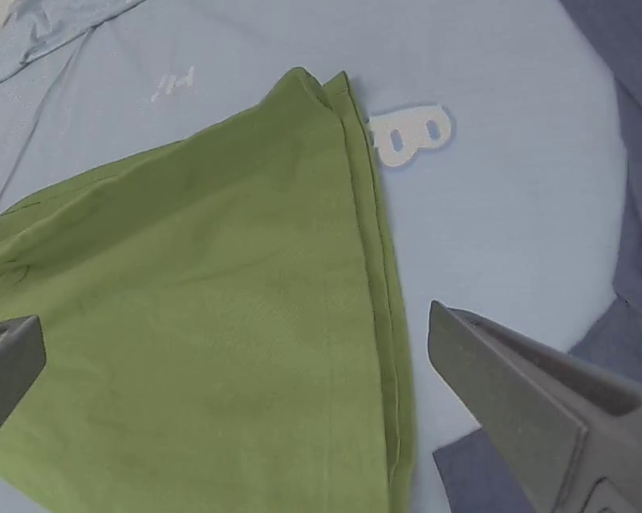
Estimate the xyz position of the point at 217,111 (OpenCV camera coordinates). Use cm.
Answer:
(-7.5, -10.4, 28.7)

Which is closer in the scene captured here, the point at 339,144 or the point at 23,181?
the point at 339,144

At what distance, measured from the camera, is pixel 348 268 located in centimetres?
19.3

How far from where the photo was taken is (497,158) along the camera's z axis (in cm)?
18.3

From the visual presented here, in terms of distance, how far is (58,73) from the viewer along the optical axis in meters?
0.527

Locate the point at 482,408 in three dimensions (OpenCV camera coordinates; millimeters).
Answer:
(34, 32, 88)

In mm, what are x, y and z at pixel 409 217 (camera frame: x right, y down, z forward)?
(41, -17, 197)

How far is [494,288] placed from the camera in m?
0.170

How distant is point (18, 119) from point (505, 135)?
707 millimetres

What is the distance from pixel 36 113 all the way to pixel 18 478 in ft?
1.644

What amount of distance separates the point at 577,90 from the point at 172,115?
0.939 ft

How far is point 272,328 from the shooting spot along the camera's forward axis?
0.647ft

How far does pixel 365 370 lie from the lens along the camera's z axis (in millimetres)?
172

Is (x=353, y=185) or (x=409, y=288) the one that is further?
(x=353, y=185)

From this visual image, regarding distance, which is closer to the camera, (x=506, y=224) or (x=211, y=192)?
(x=506, y=224)

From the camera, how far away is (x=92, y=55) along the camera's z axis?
18.56 inches

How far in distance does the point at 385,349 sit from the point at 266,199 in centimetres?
10.0

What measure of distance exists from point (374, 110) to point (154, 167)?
0.137 m

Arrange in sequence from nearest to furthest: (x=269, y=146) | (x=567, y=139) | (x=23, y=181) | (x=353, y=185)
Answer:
(x=567, y=139), (x=353, y=185), (x=269, y=146), (x=23, y=181)

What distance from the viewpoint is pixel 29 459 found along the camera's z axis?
0.210 metres

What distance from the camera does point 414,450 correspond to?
0.160m

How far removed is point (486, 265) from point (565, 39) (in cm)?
11.7

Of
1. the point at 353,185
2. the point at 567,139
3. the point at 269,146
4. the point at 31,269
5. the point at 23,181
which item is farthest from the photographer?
the point at 23,181
